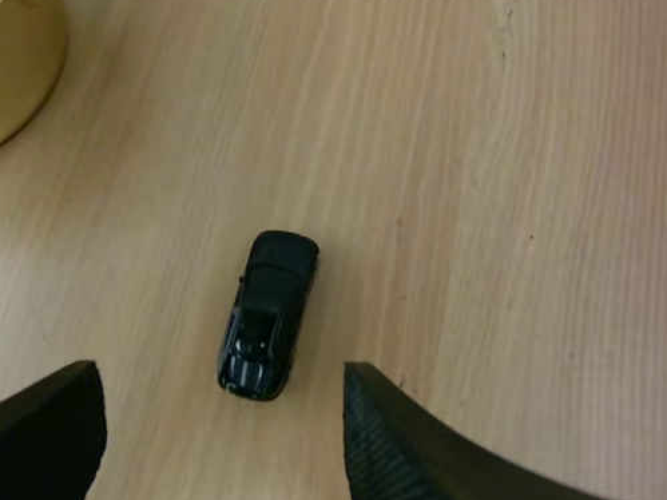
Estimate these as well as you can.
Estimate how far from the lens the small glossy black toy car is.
19.4 cm.
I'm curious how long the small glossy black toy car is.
6.6 cm.
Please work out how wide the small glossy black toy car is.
2.7 cm.
